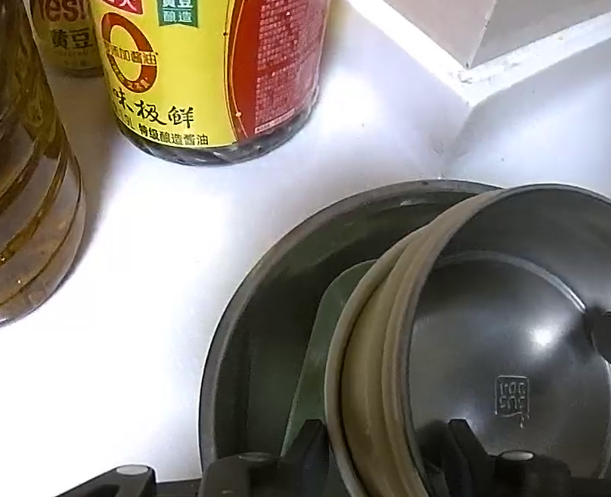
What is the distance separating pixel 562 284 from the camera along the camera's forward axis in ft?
0.562

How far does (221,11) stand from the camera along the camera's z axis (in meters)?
0.200

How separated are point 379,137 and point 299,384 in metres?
0.149

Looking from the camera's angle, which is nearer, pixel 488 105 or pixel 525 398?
pixel 525 398

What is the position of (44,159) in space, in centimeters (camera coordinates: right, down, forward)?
(-10.7, -3.7, 21.1)

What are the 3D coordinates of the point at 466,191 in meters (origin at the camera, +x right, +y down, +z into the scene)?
(0.072, -0.027, 0.248)

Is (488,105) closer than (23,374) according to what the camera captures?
No

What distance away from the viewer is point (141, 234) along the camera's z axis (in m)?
0.270

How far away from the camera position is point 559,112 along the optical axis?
1.085 ft

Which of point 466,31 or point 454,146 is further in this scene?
point 454,146

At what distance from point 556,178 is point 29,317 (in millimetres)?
295

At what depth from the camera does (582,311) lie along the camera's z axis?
0.173 meters

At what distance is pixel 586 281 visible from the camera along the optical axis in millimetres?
167

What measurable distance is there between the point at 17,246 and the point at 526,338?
0.197 meters

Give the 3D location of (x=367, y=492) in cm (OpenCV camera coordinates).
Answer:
(1.4, 5.9, 12.7)

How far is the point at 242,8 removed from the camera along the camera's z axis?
0.201 meters

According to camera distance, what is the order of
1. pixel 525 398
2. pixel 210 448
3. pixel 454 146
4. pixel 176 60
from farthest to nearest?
pixel 454 146 > pixel 176 60 > pixel 210 448 > pixel 525 398

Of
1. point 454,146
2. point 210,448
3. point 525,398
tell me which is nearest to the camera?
point 525,398

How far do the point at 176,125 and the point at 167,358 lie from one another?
0.105 m

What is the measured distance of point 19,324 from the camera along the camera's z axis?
24.2 centimetres

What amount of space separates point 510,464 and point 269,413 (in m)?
0.127

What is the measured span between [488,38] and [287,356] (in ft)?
0.554

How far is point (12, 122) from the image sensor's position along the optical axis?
0.599ft
